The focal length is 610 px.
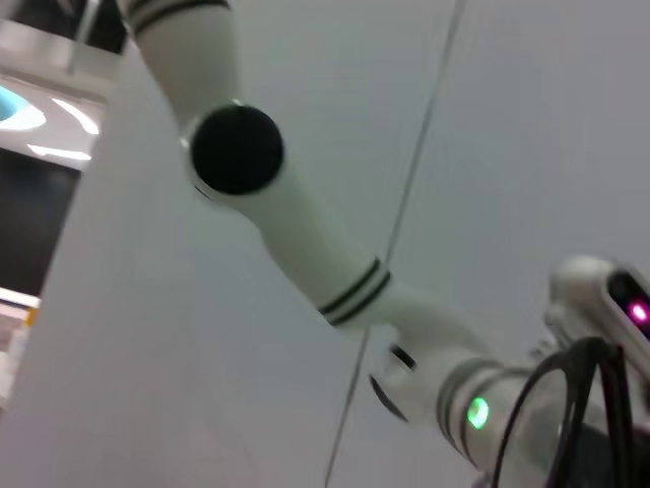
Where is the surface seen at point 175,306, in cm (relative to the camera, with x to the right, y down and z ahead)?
(-16.9, 6.6, 66.6)

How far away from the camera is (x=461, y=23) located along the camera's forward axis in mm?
725

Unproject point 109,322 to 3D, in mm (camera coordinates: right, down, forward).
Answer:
(-236, 82, 655)

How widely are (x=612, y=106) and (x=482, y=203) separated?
203mm

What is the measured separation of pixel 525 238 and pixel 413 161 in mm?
165

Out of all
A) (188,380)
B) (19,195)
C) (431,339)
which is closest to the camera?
(431,339)

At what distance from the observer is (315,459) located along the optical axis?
68.9 cm

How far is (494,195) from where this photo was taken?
732 millimetres

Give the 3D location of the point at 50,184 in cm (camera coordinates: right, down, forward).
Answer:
(-137.4, -29.8, 302.8)

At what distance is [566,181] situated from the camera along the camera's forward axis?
2.450 feet

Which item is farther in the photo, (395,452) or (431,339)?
(395,452)

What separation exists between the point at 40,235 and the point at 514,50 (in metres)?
2.81

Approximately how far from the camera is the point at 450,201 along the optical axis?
72.3 centimetres

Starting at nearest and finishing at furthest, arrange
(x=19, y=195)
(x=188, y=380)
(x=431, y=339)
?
1. (x=431, y=339)
2. (x=188, y=380)
3. (x=19, y=195)

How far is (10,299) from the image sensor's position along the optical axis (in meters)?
2.98

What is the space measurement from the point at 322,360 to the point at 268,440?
0.344 ft

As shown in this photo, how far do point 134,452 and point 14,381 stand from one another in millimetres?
143

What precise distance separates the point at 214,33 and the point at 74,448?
1.530 ft

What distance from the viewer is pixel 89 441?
64.9 centimetres

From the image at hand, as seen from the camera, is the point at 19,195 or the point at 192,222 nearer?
the point at 192,222

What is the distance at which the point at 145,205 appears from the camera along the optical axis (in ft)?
2.17

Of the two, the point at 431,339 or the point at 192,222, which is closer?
the point at 431,339

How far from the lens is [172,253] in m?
0.67
